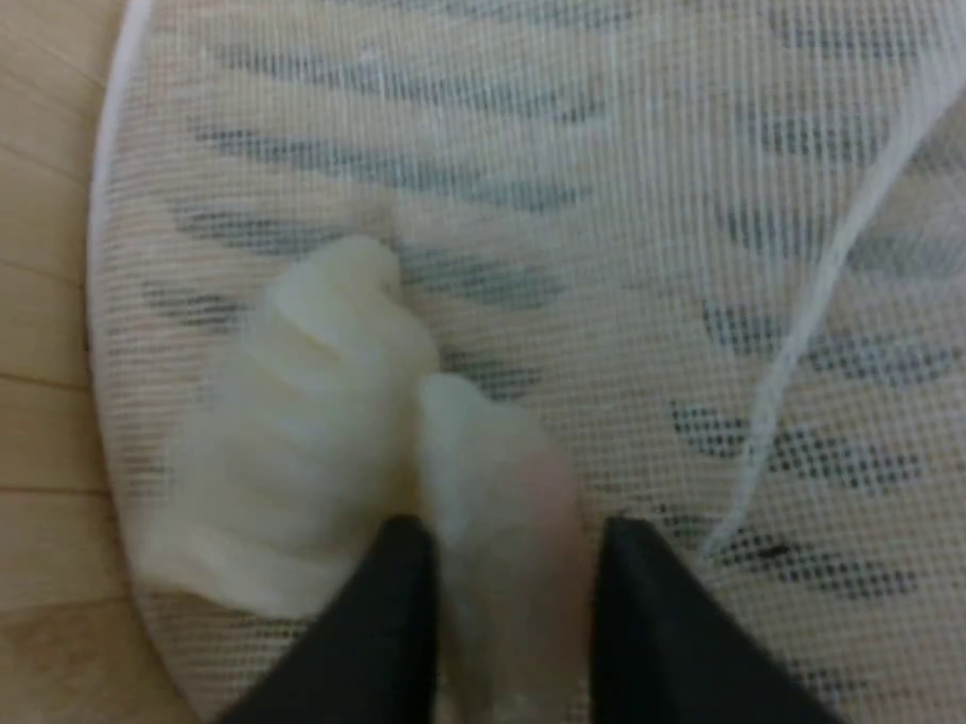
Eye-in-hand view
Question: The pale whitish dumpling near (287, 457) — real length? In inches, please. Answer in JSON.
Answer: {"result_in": 2.0}

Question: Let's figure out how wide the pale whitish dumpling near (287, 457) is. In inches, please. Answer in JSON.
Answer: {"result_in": 1.1}

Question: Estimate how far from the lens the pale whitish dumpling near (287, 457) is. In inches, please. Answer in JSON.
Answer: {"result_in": 4.6}

